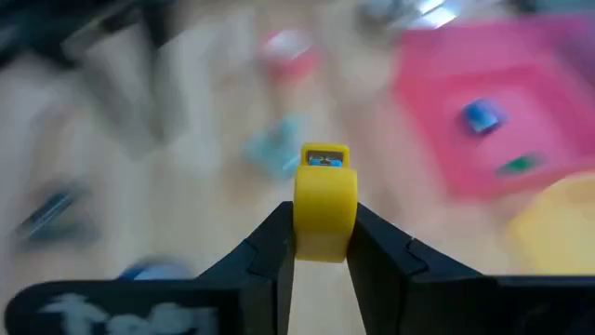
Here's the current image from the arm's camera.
<question>Give me a length estimate for the small yellow stapler. [millimeters]</question>
<answer>Around 38mm, longest side.</answer>
<question>will need to grip the small yellow stapler, how wide is it
[millimeters]</question>
<answer>Looks like 18mm.</answer>
<question>please estimate depth for the small yellow stapler
[millimeters]</question>
<answer>Roughly 85mm.</answer>
